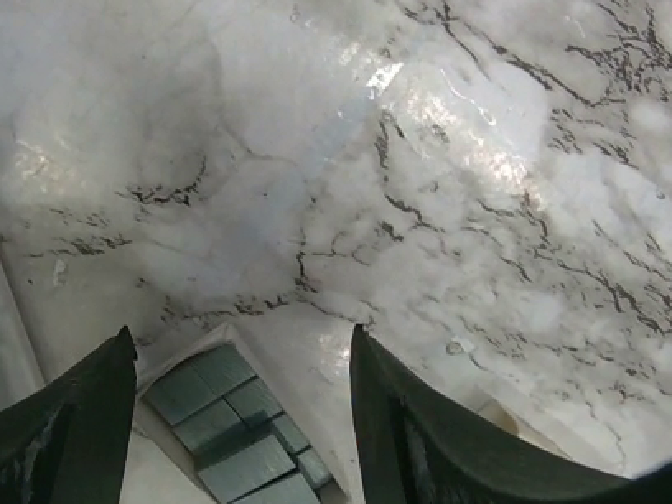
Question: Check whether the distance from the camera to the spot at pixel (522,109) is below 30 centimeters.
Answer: yes

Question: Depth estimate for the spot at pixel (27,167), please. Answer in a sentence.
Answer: In this image, the depth of the spot at pixel (27,167) is roughly 13.7 centimeters.

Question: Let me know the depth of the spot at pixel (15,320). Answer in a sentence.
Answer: Measured from the camera, the spot at pixel (15,320) is 14.4 centimeters away.

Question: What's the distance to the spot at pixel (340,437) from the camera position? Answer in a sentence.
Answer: Along the camera's viewing axis, the spot at pixel (340,437) is 17.5 centimeters out.

